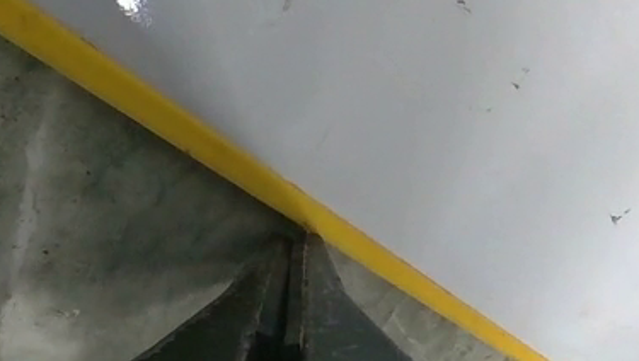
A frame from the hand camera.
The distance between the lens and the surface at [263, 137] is 133 millimeters.
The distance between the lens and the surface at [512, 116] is 162 millimeters.
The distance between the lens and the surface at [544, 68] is 158 millimeters.
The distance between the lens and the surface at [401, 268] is 172 millimeters.
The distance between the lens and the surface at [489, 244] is 183 millimeters.
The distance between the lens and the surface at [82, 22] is 107 millimeters.
